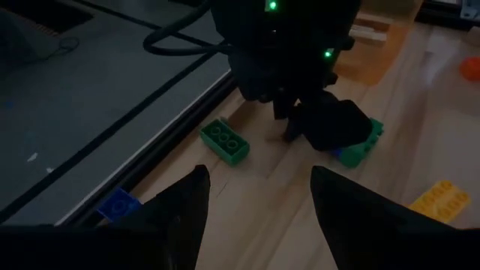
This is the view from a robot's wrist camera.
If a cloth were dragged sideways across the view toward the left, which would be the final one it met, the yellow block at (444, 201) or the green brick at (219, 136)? the green brick
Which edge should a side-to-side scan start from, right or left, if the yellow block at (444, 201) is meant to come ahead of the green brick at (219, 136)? right
